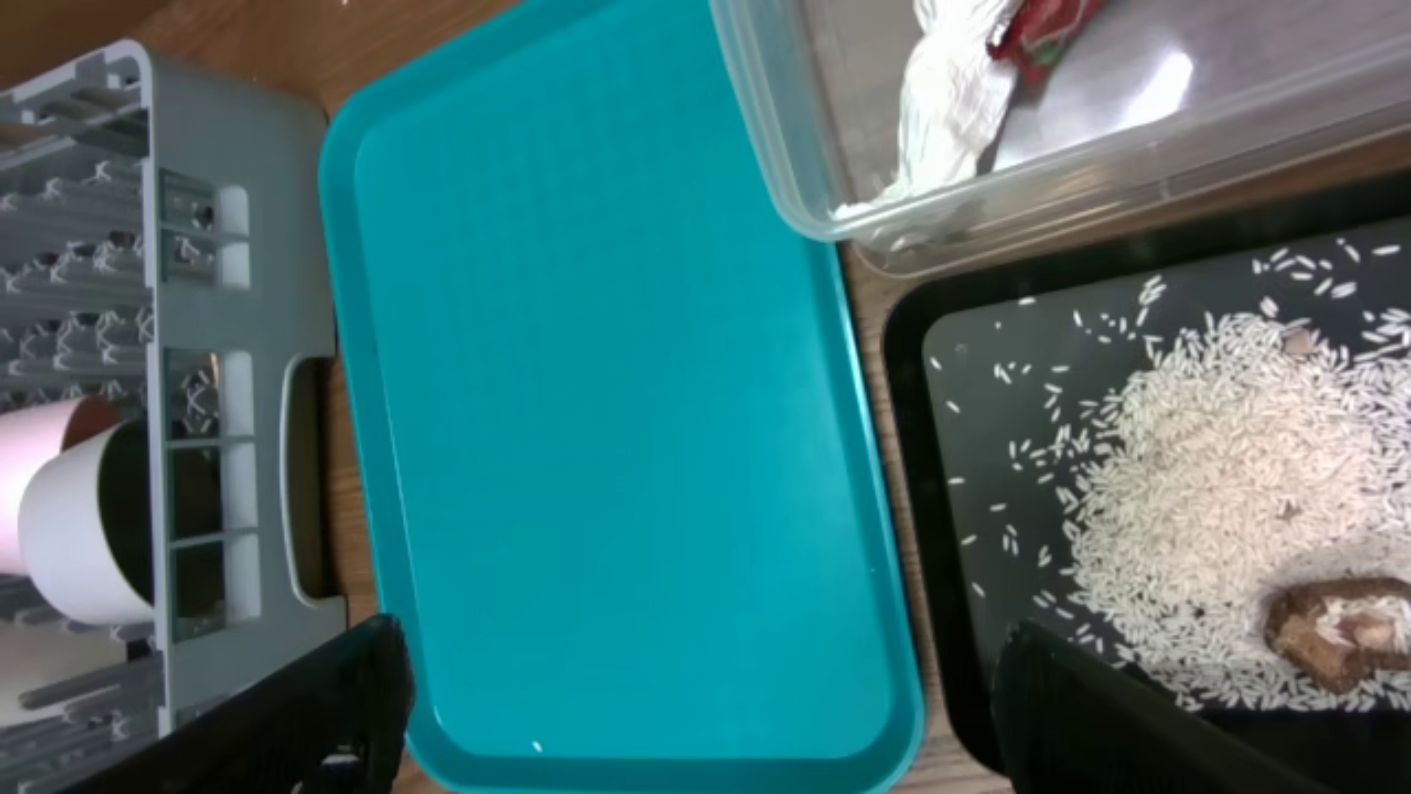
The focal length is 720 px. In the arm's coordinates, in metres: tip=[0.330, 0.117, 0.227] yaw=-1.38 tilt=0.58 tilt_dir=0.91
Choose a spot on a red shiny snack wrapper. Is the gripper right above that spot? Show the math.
Red shiny snack wrapper: pixel (1037, 31)
Where the gripper would land: (912, 474)
Offset right in the picture ≈ 0.046 m
Offset up in the picture ≈ 0.166 m
Picture right, in the arm's axes = (cos(yaw), sin(yaw)) = (cos(-1.38), sin(-1.38)) = (0.190, -0.982)
Picture up, in the arm's axes = (-sin(yaw), cos(yaw)) = (0.982, 0.190)
Move = offset right × picture right + offset up × picture up = 0.046 × (0.190, -0.982) + 0.166 × (0.982, 0.190) = (0.172, -0.014) m
Goal = tip + move = (0.330, 0.117) + (0.172, -0.014) = (0.502, 0.103) m
Length of the move = √(0.172² + (-0.014)²) = 0.173 m
Lined up (within 0.02 m)? 0.173 ≥ 0.02, so no
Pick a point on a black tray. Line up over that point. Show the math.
Black tray: pixel (1339, 746)
Where the gripper would land: (912, 474)
Offset right in the picture ≈ 0.145 m
Offset up in the picture ≈ -0.086 m
Picture right, in the arm's axes = (cos(yaw), sin(yaw)) = (cos(-1.38), sin(-1.38)) = (0.190, -0.982)
Picture up, in the arm's axes = (-sin(yaw), cos(yaw)) = (0.982, 0.190)
Move = offset right × picture right + offset up × picture up = 0.145 × (0.190, -0.982) + (-0.086) × (0.982, 0.190) = (-0.057, -0.159) m
Goal = tip + move = (0.330, 0.117) + (-0.057, -0.159) = (0.273, -0.042) m
Length of the move = √((-0.057)² + (-0.159)²) = 0.169 m
Lined up before the move (within 0.02 m)? 0.169 ≥ 0.02, so no
